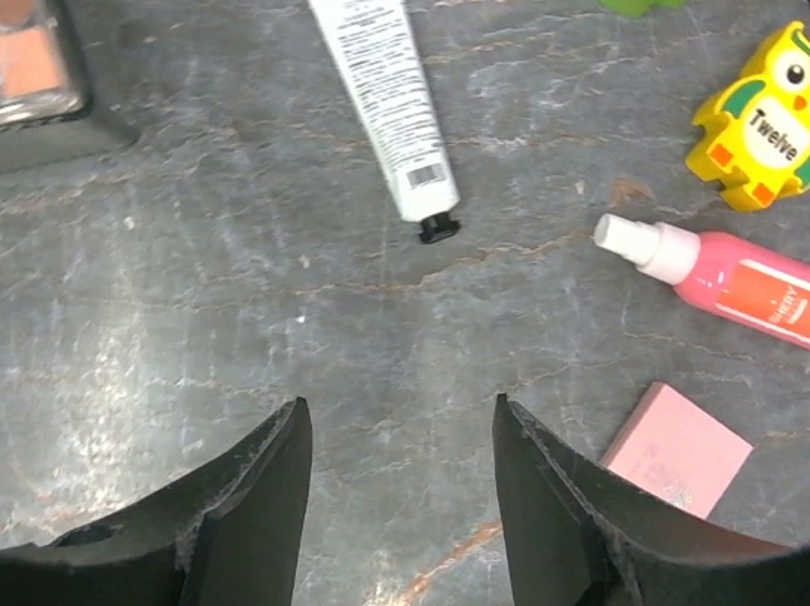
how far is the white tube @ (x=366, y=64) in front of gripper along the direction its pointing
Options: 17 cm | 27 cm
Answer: 17 cm
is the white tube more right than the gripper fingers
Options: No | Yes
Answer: No
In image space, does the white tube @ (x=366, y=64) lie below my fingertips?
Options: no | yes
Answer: no
